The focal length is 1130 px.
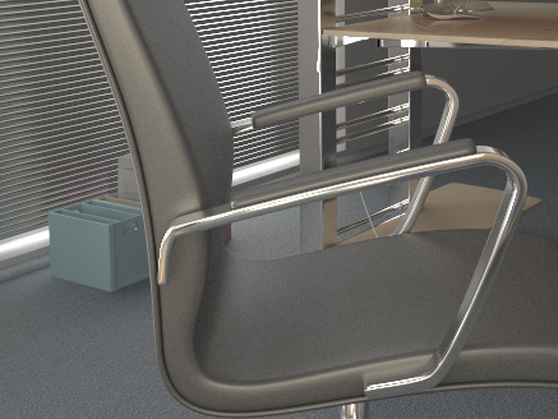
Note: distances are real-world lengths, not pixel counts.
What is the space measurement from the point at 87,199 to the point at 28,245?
0.96 feet

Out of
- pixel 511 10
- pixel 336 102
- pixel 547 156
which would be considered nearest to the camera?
pixel 336 102

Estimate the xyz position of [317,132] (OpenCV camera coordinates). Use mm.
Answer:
(101, -206, 3030)

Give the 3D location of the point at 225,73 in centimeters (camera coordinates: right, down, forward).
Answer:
(-20, -50, 415)

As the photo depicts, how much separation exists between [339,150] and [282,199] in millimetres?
3524

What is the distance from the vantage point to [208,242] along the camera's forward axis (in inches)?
52.0

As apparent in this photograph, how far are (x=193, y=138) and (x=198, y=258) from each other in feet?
0.46

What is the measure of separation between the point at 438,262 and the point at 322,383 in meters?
0.36

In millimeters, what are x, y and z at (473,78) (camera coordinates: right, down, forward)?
(945, -644, 5631)

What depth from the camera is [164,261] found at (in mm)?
1274

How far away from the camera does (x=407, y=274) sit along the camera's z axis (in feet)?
5.29

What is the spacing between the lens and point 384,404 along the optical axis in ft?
8.17

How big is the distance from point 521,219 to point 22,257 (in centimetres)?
166

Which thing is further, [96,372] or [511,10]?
[511,10]

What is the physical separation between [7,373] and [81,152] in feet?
3.65

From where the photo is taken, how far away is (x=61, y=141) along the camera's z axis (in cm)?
352

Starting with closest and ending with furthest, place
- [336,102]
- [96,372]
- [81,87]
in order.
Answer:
[336,102] → [96,372] → [81,87]

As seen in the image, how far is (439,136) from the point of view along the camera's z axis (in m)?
1.78

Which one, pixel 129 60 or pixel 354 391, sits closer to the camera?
pixel 129 60

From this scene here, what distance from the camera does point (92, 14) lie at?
4.10 ft

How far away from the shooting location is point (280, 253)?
353 cm

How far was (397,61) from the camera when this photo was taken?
335cm

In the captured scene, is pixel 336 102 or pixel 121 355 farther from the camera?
pixel 121 355
